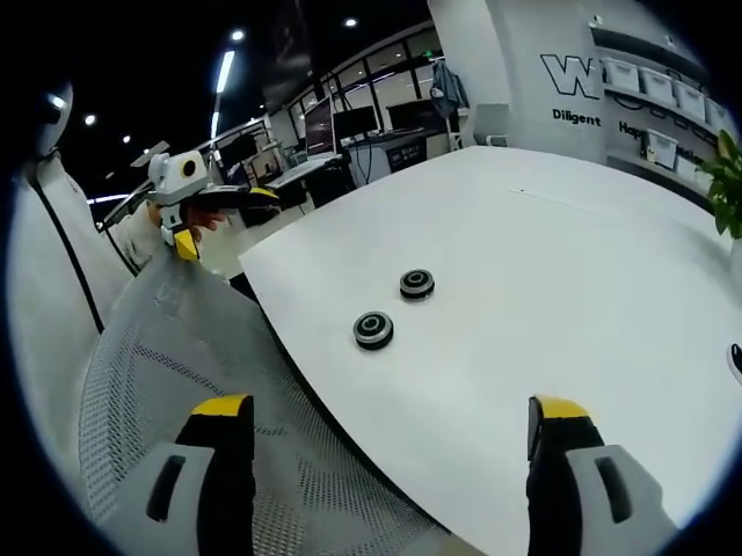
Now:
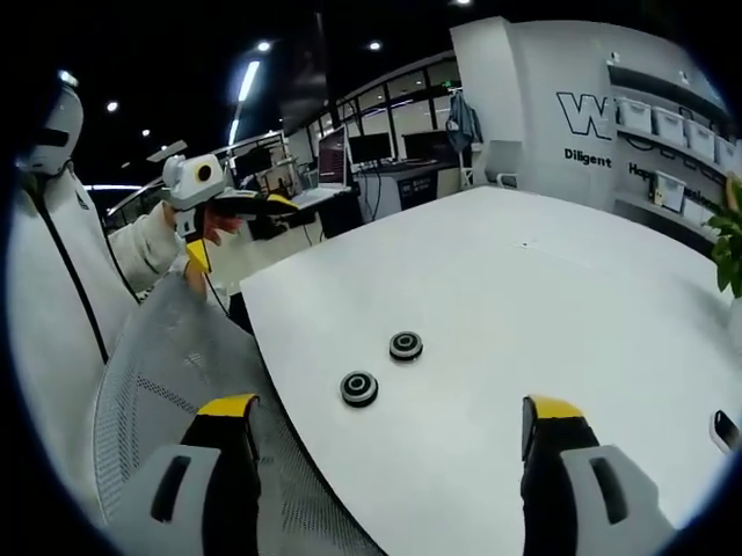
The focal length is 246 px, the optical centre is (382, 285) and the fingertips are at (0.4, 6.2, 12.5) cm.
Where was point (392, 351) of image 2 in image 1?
[403, 289]
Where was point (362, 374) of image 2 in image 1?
[375, 314]
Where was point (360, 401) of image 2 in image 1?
[375, 342]
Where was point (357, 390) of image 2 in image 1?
[371, 331]
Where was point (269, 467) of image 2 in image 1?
[282, 438]
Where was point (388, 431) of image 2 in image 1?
[404, 378]
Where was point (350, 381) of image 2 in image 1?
[364, 322]
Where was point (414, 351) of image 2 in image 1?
[425, 287]
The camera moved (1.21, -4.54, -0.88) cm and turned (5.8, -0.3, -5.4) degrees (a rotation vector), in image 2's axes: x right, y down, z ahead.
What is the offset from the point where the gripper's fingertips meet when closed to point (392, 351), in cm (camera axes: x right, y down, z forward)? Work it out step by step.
In image 1: (403, 289)
Lens distortion: small
Corrected for the turn = (403, 289) rotated by (-5.8, 0.3, 5.4) degrees = (403, 316)
Disparity in y = 316 - 351 = -35 px
Pixels from centre = 316 - 285 = 31 px
Depth = (focal length * move down - pixels from centre * move ahead) / disparity = (246 * (-4.54) - 31 * (-0.88)) / (-35) = (-1116.84 - (-27.28)) / (-35) = -1089.56 / (-35) = 31.1 cm
Right of the camera: about 1.3 cm
Down from the camera: about 8.6 cm
From the fingertips = (right, down, depth) - fingertips = (1.3, 8.6, 31.1) - (0.4, 6.2, 12.5) = (0.9, 2.4, 18.6) cm
Between the fingers? no
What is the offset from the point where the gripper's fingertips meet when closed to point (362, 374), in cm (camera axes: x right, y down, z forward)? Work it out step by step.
In image 1: (375, 314)
Lens distortion: too large to triangulate
Depth: about 27.5 cm
Right of the camera: about -2.3 cm
Down from the camera: about 10.5 cm
From the fingertips = (right, down, depth) - fingertips = (-2.3, 10.5, 27.5) - (0.4, 6.2, 12.5) = (-2.7, 4.3, 15.0) cm
Between the fingers? no
